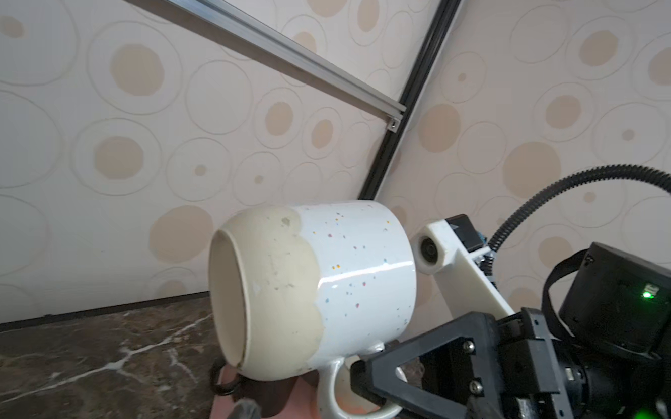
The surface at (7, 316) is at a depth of forty-seven centimetres.
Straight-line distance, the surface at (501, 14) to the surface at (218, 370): eighty-two centimetres.
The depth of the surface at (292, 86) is sixty-one centimetres.
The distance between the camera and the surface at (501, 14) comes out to seventy-one centimetres.
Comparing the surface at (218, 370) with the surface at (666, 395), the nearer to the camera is the surface at (666, 395).
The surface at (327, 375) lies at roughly eighteen centimetres from the camera.
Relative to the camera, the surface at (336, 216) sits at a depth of eighteen centimetres.
